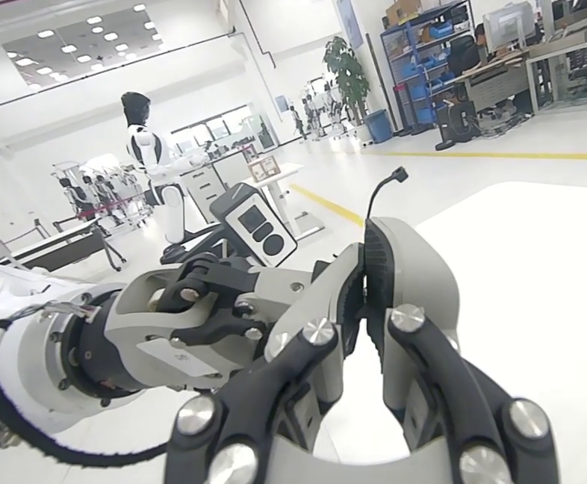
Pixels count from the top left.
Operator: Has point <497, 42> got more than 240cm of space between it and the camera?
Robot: yes
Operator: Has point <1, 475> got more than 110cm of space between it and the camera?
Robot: yes
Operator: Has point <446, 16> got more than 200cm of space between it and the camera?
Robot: yes
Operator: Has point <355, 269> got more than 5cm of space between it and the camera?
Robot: yes
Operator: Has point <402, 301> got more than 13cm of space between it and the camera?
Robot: no
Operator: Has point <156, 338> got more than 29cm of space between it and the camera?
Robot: no
